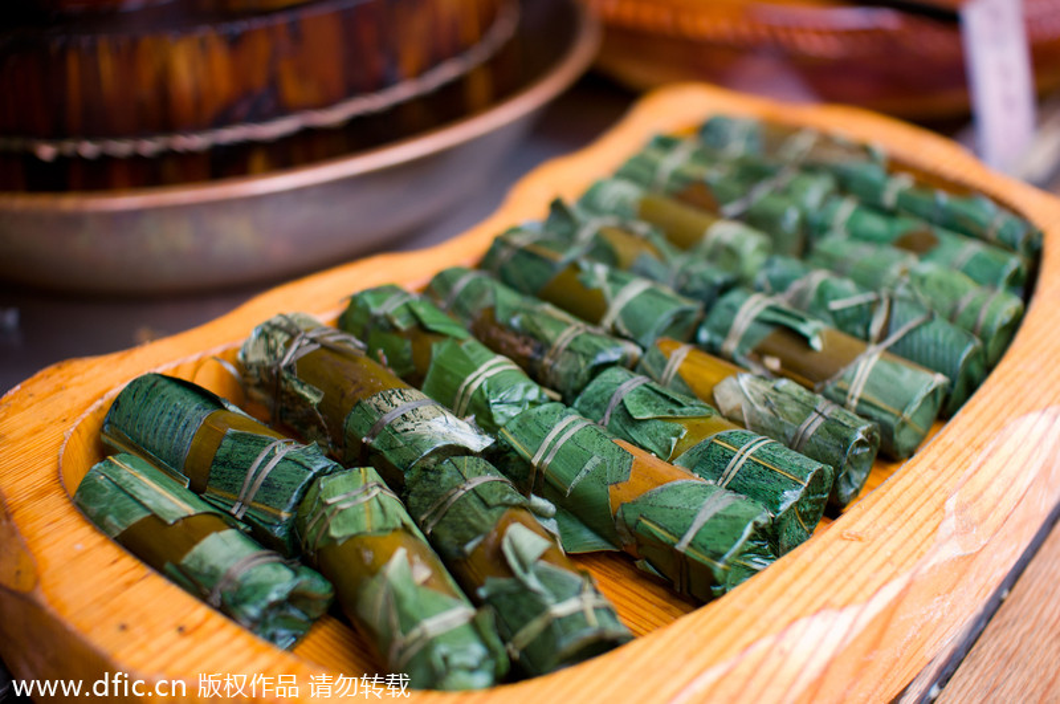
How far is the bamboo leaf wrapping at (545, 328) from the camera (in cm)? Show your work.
Edges: (435, 274), (630, 367)
Real size: about 13.7 cm
Size in the image = sqrt((630 - 435)^2 + (367 - 274)^2) = 216 px
Focal length: about 1320 px
Distance from the camera = focal length * real size / size in the image = 1320 * 13.7 / 216 = 83.7 cm
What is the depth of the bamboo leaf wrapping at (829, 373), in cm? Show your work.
Edges: (719, 299), (932, 426)
Real size: about 15.0 cm
Size in the image = sqrt((932 - 719)^2 + (426 - 299)^2) = 248 px
Distance from the camera = focal length * real size / size in the image = 1320 * 15.0 / 248 = 79.8 cm
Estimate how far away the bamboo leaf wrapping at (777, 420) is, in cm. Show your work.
Edges: (660, 339), (865, 484)
Real size: about 14.3 cm
Size in the image = sqrt((865 - 660)^2 + (484 - 339)^2) = 251 px
Distance from the camera = focal length * real size / size in the image = 1320 * 14.3 / 251 = 75.2 cm
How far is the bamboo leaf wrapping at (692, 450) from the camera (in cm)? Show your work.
Edges: (600, 372), (816, 526)
Real size: about 14.5 cm
Size in the image = sqrt((816 - 600)^2 + (526 - 372)^2) = 265 px
Distance from the camera = focal length * real size / size in the image = 1320 * 14.5 / 265 = 72.2 cm
